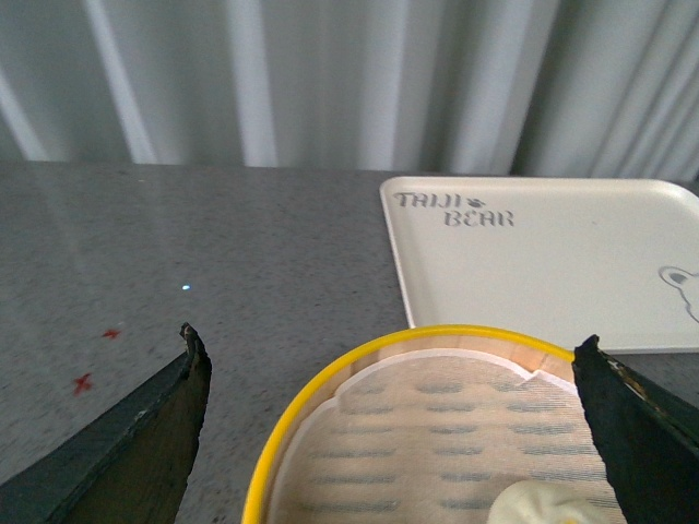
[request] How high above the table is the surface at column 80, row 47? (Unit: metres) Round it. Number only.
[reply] 0.15
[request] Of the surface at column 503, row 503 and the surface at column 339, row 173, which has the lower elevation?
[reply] surface at column 339, row 173
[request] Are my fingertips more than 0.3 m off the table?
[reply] no
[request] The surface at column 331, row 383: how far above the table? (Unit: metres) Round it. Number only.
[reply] 0.06
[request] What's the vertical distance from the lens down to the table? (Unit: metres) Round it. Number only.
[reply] 0.26
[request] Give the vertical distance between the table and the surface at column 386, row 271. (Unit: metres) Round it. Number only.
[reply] 0.00
